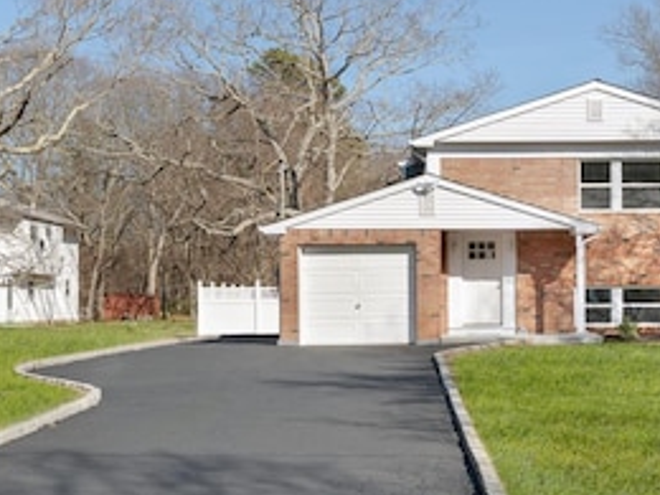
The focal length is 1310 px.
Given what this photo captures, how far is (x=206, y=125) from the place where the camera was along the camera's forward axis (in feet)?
170

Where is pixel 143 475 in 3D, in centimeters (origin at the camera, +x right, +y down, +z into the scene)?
(-158, 195, 1128)

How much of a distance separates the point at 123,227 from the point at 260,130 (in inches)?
500

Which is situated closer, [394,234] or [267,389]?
[267,389]

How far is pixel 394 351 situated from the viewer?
1016 inches

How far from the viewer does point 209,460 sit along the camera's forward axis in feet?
39.5

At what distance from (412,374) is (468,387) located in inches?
125

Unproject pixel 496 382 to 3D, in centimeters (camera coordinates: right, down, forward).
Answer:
(226, 183, 1770)

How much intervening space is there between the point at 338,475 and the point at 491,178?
20345mm

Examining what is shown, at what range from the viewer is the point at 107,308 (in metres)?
54.0

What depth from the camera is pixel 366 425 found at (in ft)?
47.2

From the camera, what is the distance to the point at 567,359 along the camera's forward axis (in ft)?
67.8

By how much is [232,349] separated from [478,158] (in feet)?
24.3

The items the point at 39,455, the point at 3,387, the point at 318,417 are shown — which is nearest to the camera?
the point at 39,455

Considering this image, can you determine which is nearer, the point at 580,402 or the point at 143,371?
the point at 580,402

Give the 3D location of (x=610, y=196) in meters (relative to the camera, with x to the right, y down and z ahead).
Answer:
(6.63, -1.20, 30.61)

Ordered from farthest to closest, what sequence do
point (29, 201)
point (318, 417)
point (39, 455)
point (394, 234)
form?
point (29, 201) → point (394, 234) → point (318, 417) → point (39, 455)

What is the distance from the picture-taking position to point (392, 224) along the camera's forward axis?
28.3 metres

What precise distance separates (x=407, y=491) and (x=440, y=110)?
127ft

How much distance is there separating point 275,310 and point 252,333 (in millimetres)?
907

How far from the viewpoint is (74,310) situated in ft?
176

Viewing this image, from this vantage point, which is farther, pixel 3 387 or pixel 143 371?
pixel 143 371

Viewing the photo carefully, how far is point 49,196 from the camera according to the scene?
55180mm
